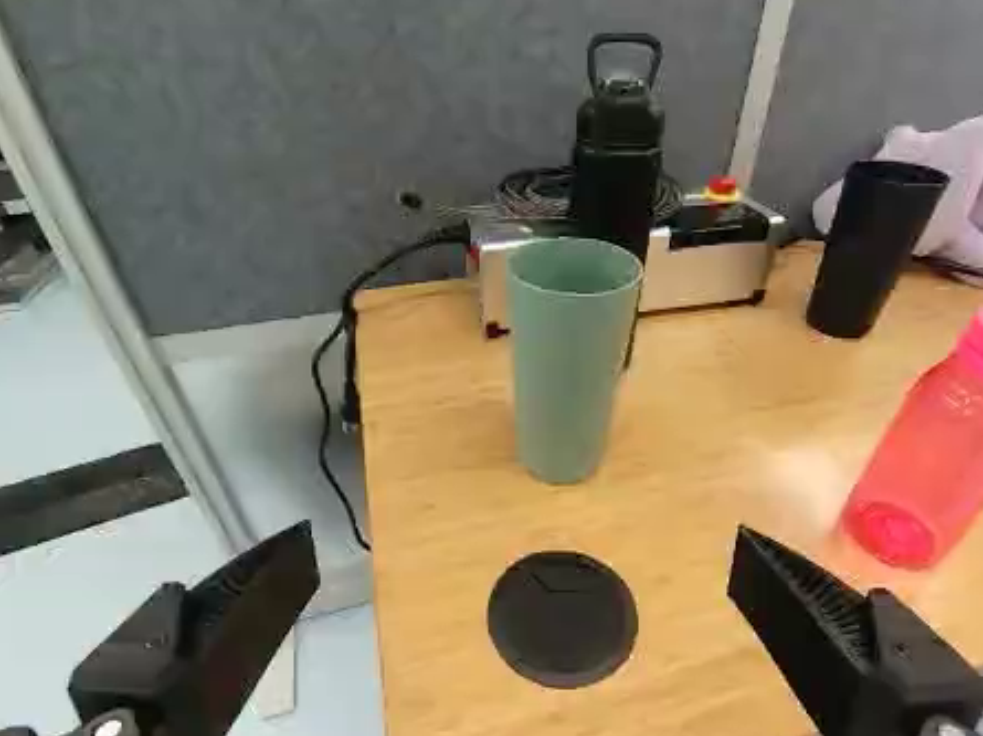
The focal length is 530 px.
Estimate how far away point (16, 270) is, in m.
2.163
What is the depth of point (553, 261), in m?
0.382
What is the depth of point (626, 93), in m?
0.393
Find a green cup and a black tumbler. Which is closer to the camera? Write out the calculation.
Green cup: pixel (597, 323), depth ≈ 32.0 cm
Black tumbler: pixel (886, 197), depth ≈ 49.2 cm
Compare the depths: 32.0 < 49.2
Closer to the camera: green cup
